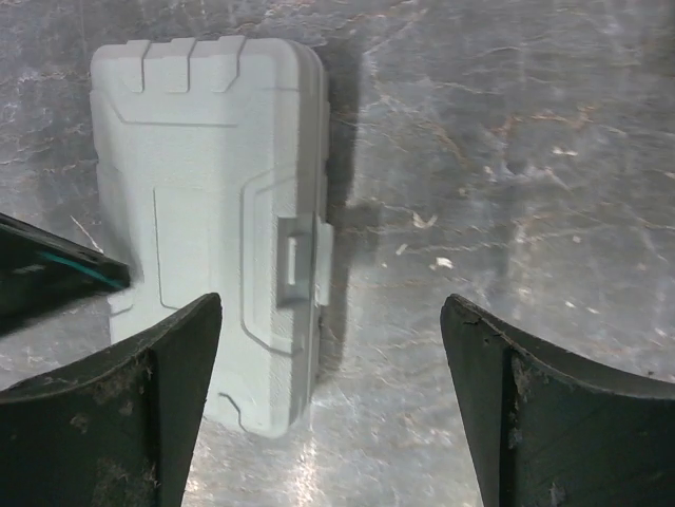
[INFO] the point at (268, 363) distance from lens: 20.5 centimetres.
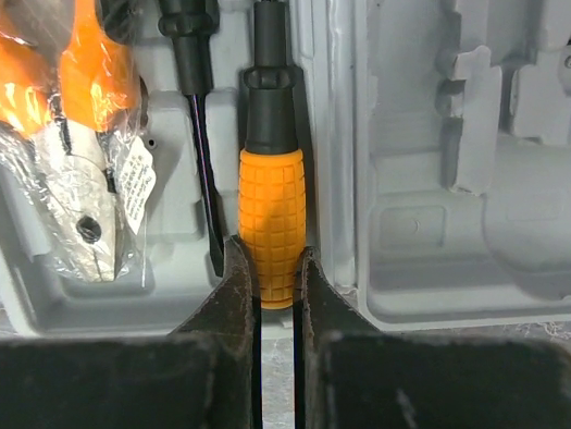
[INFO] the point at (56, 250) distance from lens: 16.0 centimetres.
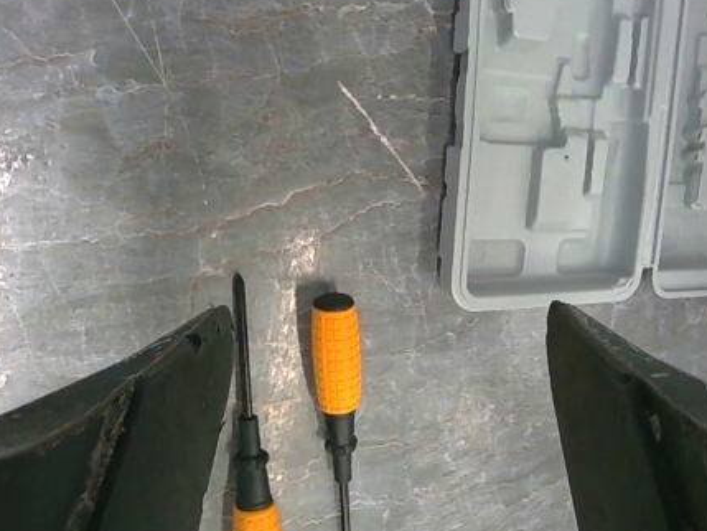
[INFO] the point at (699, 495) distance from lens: 7.4 centimetres.
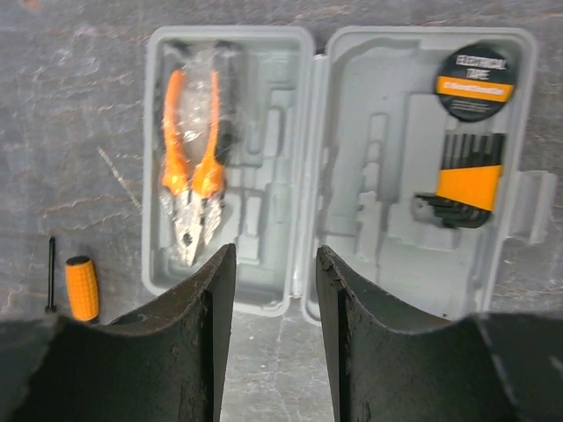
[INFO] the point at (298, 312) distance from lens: 27.3 centimetres.
